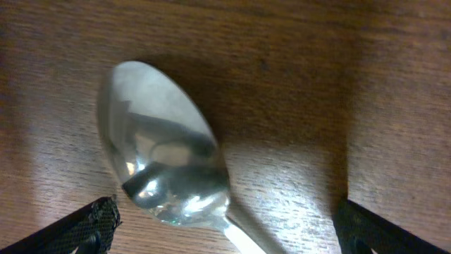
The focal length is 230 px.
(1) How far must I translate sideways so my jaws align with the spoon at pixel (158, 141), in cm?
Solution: left by 2.3
